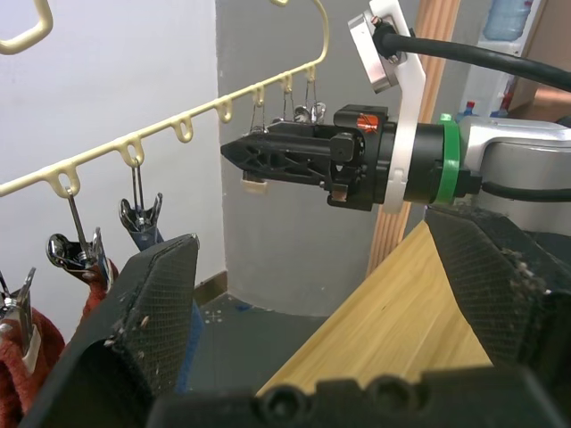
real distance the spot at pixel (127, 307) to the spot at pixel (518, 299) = 74 mm.
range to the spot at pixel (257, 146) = 197 mm.
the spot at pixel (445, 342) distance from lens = 379 mm.
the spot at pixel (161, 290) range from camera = 78 mm.
